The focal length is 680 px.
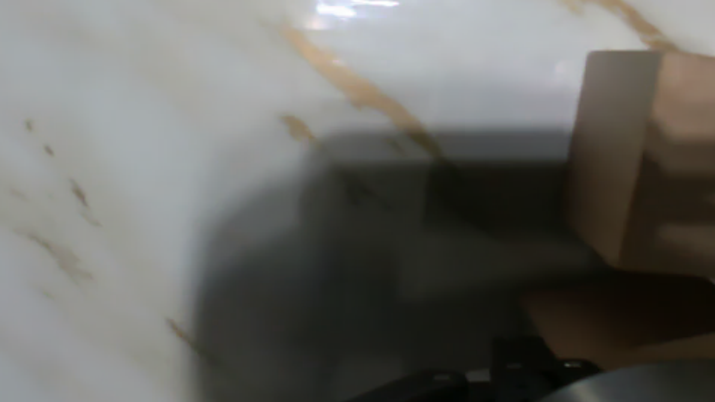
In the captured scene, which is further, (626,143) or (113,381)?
(113,381)

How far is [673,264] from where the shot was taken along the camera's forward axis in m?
0.176

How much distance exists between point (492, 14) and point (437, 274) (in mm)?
91

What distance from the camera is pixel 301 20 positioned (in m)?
0.223

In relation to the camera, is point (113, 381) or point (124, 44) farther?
point (113, 381)

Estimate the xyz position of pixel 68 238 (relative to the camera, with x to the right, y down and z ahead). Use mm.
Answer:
(-98, 13, 241)

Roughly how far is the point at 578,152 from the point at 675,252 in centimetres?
5.5

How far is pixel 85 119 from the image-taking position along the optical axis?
0.231m

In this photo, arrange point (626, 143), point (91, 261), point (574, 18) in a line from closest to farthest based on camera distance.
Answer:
point (626, 143)
point (574, 18)
point (91, 261)

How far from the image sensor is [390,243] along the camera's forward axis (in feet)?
0.784

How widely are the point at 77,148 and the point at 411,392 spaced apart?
0.519ft

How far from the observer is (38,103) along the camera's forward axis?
231 mm

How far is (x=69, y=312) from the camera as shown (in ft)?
0.810

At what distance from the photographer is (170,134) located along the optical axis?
232mm

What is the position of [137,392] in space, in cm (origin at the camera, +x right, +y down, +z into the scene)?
(-7.9, 6.9, 25.3)

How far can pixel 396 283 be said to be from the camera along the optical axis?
24.2cm

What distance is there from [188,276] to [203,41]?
0.081 meters

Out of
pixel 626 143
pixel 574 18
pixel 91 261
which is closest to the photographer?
pixel 626 143

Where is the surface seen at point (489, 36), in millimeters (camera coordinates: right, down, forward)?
(44, -54, 223)

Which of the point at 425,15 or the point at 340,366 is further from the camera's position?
the point at 340,366

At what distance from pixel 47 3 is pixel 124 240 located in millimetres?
80

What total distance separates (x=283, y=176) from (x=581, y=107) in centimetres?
10.3

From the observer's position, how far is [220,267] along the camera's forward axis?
24.2 cm
